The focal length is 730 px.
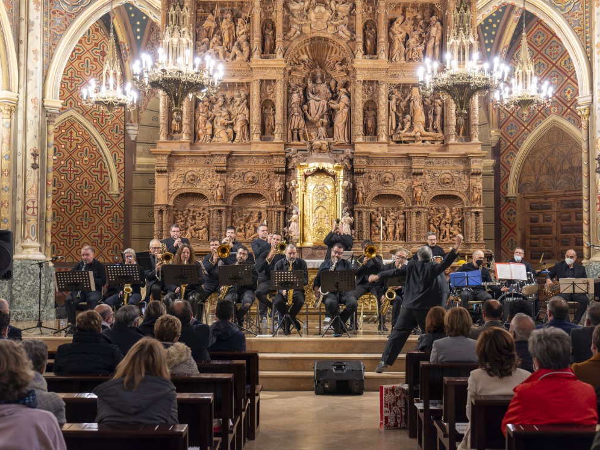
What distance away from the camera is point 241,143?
14720 millimetres

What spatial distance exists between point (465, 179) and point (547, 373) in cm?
1123

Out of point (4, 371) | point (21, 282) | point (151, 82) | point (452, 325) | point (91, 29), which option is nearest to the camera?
point (4, 371)

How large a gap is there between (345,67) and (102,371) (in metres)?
11.0

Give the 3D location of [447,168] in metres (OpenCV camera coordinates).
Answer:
(2.93, -1.13, 14.56)

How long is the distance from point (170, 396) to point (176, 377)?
105 cm

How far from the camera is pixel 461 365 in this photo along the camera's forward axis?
18.5 feet

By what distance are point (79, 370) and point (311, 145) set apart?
9600mm

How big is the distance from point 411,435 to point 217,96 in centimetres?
988

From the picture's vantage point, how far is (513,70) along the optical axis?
709 inches

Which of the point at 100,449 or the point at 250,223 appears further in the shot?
the point at 250,223

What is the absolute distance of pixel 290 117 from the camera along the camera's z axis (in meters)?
14.9

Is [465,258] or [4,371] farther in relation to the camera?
[465,258]

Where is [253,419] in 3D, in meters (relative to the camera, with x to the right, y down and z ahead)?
(-0.41, 1.71, 6.45)

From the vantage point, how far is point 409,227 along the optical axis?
14384mm

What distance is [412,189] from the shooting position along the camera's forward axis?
1449cm

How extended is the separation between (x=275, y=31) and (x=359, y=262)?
5.83 metres

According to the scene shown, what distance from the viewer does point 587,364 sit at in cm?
428

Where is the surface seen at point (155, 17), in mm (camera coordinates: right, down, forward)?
(-3137, -4489, 15968)

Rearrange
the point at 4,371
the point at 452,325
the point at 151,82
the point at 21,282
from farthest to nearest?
the point at 21,282 > the point at 151,82 > the point at 452,325 > the point at 4,371

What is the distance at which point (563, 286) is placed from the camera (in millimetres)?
11292

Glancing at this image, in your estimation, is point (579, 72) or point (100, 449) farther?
point (579, 72)

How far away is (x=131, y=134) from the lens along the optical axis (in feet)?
59.9
